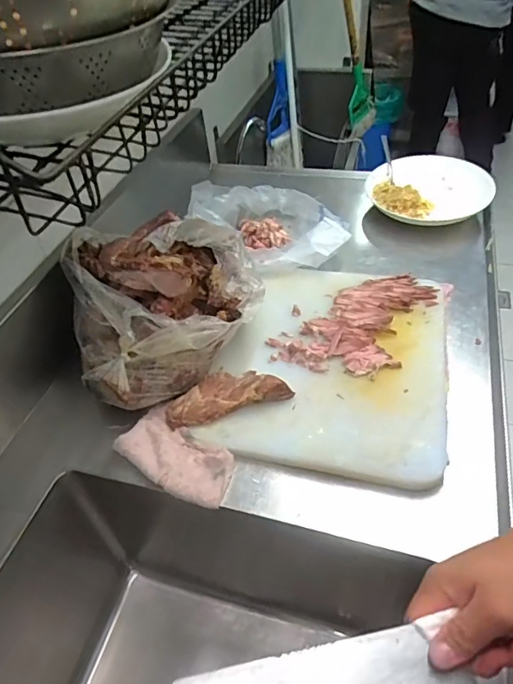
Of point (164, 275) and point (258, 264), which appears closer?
point (164, 275)

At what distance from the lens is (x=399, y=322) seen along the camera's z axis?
2.499ft

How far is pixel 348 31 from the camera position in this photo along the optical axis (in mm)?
1578

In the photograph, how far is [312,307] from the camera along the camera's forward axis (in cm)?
81.0

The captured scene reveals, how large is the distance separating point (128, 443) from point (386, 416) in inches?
13.86

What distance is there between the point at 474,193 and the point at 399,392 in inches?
23.66

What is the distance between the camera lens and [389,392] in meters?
0.672

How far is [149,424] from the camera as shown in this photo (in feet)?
2.192

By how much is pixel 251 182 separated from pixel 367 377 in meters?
0.731

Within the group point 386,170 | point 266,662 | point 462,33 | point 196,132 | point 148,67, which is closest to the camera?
point 266,662

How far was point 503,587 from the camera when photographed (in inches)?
13.19

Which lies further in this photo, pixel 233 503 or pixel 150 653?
pixel 150 653

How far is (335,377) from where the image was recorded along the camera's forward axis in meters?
0.704

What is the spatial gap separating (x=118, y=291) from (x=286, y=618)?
24.30 inches

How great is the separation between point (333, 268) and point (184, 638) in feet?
2.347

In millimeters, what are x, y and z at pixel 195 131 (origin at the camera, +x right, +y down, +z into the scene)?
(-187, -644, 1452)

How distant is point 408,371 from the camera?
2.300 feet

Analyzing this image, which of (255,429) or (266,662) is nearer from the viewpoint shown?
(266,662)

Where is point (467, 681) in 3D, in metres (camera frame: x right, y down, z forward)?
(0.147, 0.237, 0.332)

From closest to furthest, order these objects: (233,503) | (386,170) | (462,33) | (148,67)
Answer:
(148,67) < (233,503) < (386,170) < (462,33)

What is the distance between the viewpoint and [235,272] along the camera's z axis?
2.339ft

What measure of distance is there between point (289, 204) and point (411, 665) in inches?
34.12

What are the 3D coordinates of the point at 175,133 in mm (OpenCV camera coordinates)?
(-229, -586, 1337)
